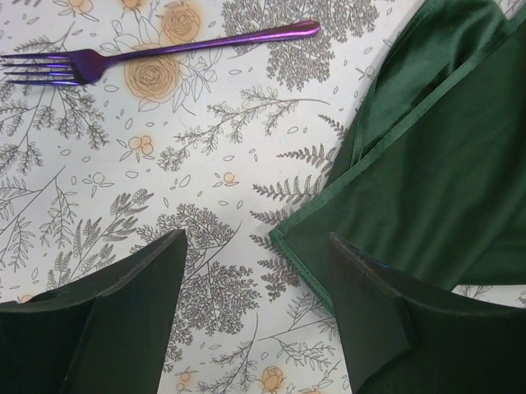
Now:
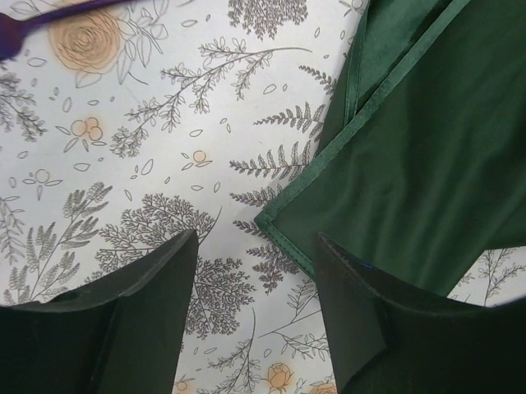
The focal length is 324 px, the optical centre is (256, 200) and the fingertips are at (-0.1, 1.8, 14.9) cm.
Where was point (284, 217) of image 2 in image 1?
[293, 235]
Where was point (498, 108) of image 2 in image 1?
[476, 168]
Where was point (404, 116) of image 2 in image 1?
[401, 164]
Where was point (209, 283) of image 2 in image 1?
[222, 286]
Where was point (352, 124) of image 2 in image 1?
[357, 165]
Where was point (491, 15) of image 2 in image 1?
[474, 94]
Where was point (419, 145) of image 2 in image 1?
[411, 190]
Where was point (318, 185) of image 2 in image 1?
[325, 211]
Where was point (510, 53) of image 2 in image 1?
[487, 126]
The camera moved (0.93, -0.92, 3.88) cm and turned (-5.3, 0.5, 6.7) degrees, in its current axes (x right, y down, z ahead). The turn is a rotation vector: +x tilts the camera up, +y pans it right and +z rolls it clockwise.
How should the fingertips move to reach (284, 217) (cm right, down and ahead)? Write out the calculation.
In image 1: (293, 235)
Lens distortion: small
Without the rotation = (293, 235) rotated by (5.3, -0.5, -6.7) degrees = (292, 201)
Parallax in y = 201 − 217 = -16 px
Pixels from centre = 201 − 200 = 1 px
Depth = (focal length × move down − pixels from centre × move ahead) ÷ parallax = (324 × (-0.92) − 1 × 3.88) ÷ (-16) = (-298.08 − 3.88) ÷ (-16) = -301.96 ÷ (-16) = 18.9 cm
Right of the camera = (x − centre x) × depth ÷ focal length = (284 − 256) × 18.9 ÷ 324 = 1.6 cm
Down from the camera = (y − centre y) × depth ÷ focal length = (217 − 200) × 18.9 ÷ 324 = 1.0 cm
From the fingertips = (right, down, depth) − fingertips = (1.6, 1.0, 18.9) − (-0.1, 1.8, 14.9) = (1.7, -0.8, 4.0) cm
Between the fingers? no
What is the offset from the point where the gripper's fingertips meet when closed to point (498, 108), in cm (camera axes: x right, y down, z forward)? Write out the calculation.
In image 1: (476, 168)
Lens distortion: small
Without the rotation = (476, 168) rotated by (5.3, -0.5, -6.7) degrees = (469, 112)
Parallax in x = 469 − 498 = -29 px
Pixels from centre = 469 − 256 = 213 px
Depth = (focal length × move right − pixels from centre × move ahead) ÷ parallax = (324 × 0.93 − 213 × 3.88) ÷ (-29) = (301.32 − 826.44) ÷ (-29) = -525.12 ÷ (-29) = 18.1 cm
Right of the camera ≈ 13.8 cm
Down from the camera ≈ -5.2 cm
From the fingertips = (right, down, depth) − fingertips = (13.8, -5.2, 18.1) − (-0.1, 1.8, 14.9) = (13.9, -7.0, 3.2) cm
Between the fingers? no
